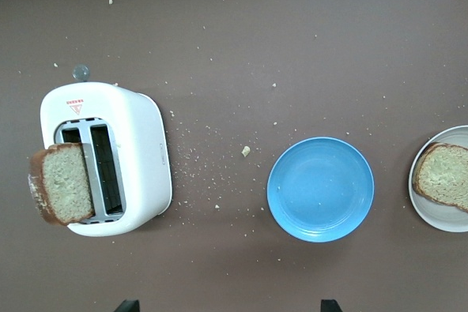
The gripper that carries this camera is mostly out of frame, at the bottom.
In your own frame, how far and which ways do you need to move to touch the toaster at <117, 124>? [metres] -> Left 0.174 m, up 0.131 m and forward 0.268 m
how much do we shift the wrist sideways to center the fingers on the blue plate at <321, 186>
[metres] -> Right 0.143 m
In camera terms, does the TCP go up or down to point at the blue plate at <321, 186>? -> Up
